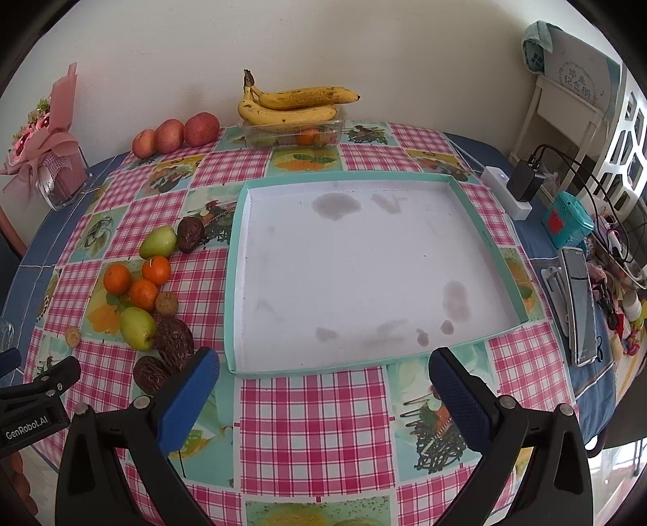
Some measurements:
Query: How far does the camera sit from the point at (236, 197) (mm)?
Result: 318 millimeters
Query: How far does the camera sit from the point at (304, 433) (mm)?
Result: 169 millimeters
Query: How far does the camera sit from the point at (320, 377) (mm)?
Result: 198 millimeters
